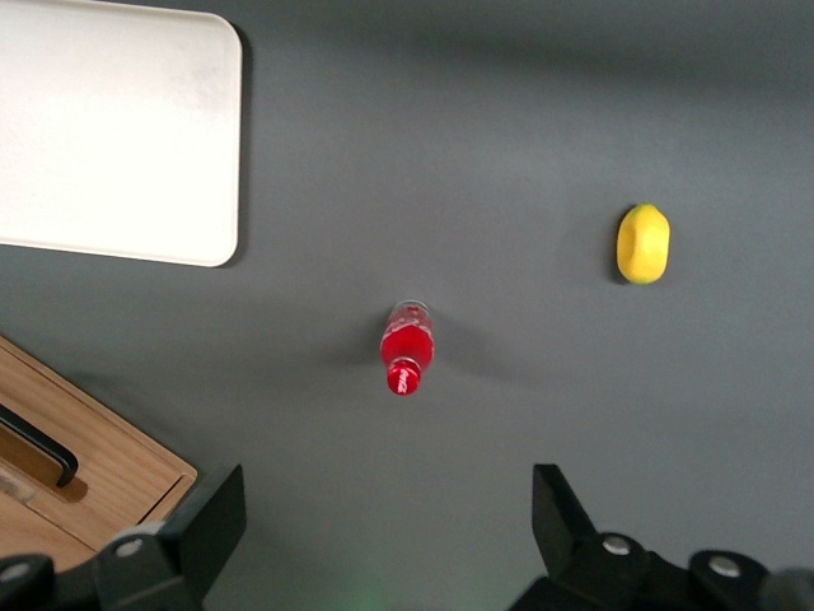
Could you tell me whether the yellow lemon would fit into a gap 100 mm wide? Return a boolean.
True
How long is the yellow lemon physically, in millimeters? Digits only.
86
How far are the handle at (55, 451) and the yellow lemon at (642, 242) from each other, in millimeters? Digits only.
647
